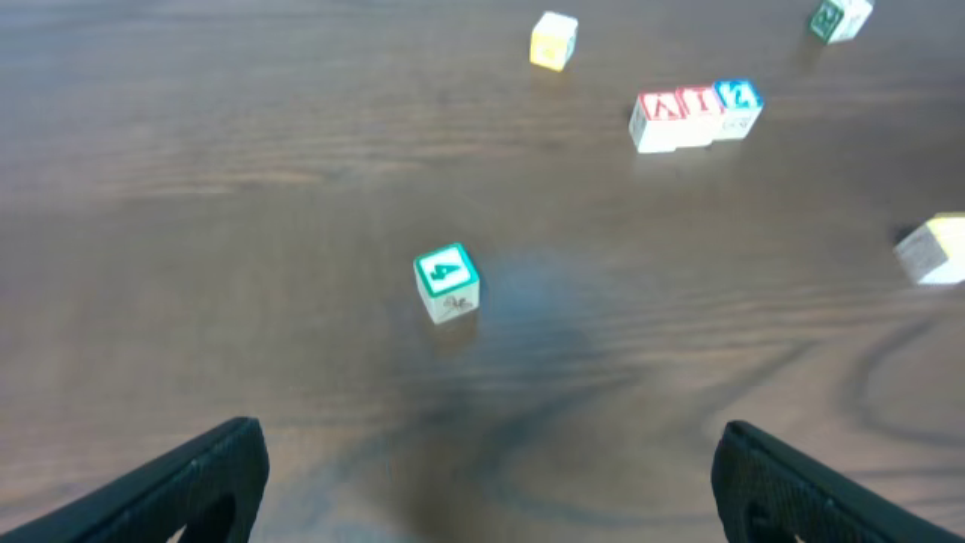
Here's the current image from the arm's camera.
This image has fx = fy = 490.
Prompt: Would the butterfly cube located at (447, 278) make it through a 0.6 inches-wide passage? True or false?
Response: false

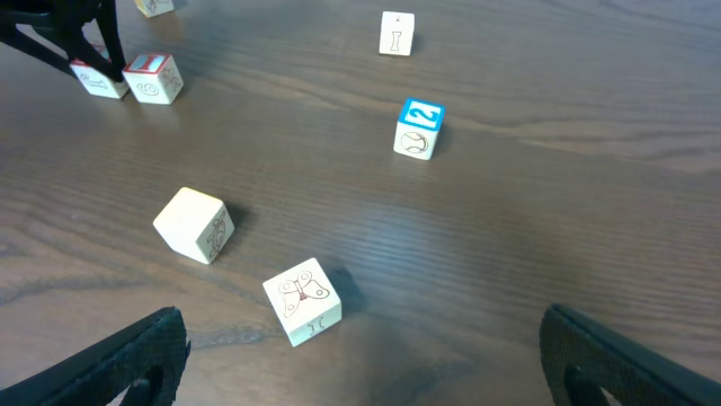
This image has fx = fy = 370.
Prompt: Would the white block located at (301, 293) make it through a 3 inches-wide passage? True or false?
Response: true

